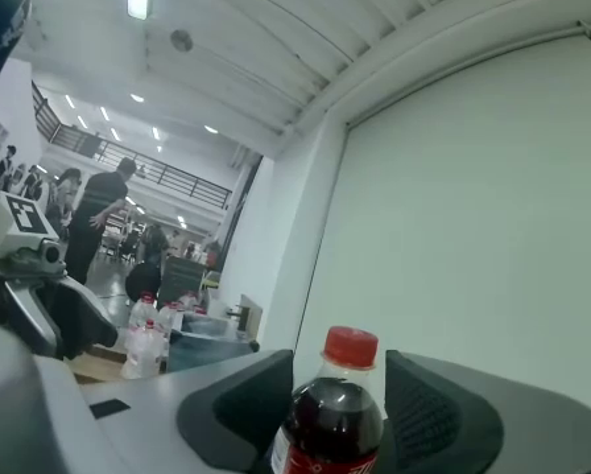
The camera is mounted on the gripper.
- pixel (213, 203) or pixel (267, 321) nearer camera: pixel (267, 321)
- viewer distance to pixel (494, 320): 36 centimetres
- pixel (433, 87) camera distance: 83 centimetres
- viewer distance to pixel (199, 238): 696 centimetres
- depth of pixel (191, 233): 690 centimetres
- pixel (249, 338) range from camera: 121 centimetres
